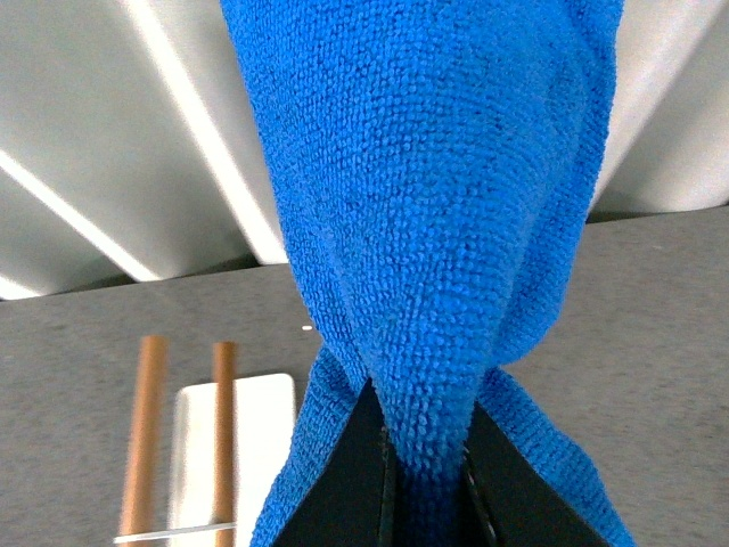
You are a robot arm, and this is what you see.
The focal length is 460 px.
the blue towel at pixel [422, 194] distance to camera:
7.5 centimeters.
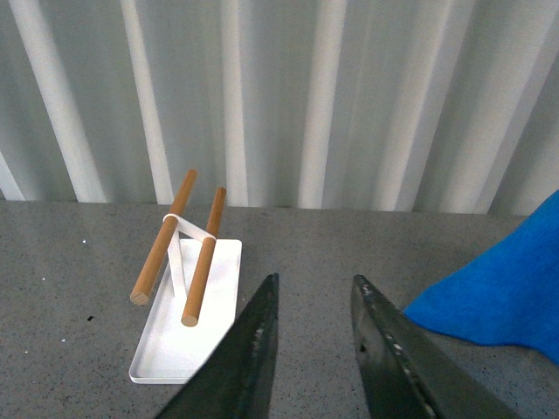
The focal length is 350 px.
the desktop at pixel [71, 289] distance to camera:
48.0 centimeters.
